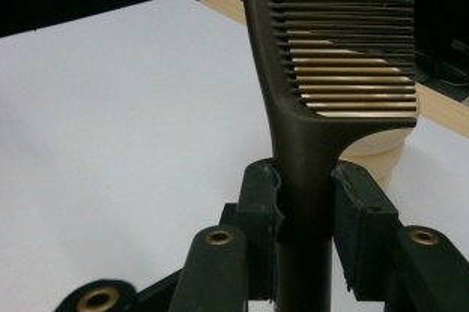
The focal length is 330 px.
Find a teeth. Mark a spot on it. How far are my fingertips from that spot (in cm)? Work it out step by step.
Where the fingertips would meet: at (301, 186), depth ~ 11.2 cm
Teeth: at (343, 30), depth ~ 8.8 cm
Ahead = object depth - fingertip depth = 8.8 - 11.2 = -2.4 cm
Right of the fingertips ~ 0.9 cm
Down from the fingertips ~ -4.4 cm
Straight-line distance = sqrt(ahead**2 + right**2 + down**2) = sqrt((-2.4)**2 + 0.9**2 + (-4.4)**2) = 5.1 cm
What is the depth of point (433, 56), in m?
1.623
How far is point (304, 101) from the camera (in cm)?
8.9
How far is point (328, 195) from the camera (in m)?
0.092
